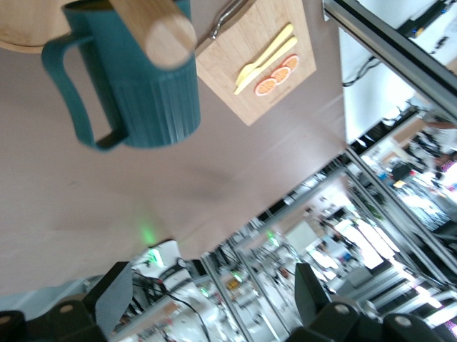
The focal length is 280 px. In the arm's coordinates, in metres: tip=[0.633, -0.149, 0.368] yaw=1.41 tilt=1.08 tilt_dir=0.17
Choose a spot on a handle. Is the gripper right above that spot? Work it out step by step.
Handle: at (54, 50)
Where the gripper would land: (137, 146)
Error right in the image: about -0.014 m
Error up in the image: about 0.069 m
Image right, in the arm's axes = (cos(yaw), sin(yaw)) = (cos(1.41), sin(1.41)) = (0.160, 0.987)
Image up, in the arm's axes = (-sin(yaw), cos(yaw)) = (-0.987, 0.160)
Move = error right * image right + error up * image up = -0.014 * (0.160, 0.987) + 0.069 * (-0.987, 0.160) = (-0.070, -0.003) m
Target = tip + move = (0.633, -0.149) + (-0.070, -0.003) = (0.563, -0.152) m
Length of the move = sqrt((-0.070)^2 + (-0.003)^2) = 0.070 m
Lined up (within 0.02 m)? 0.070 >= 0.02, so no
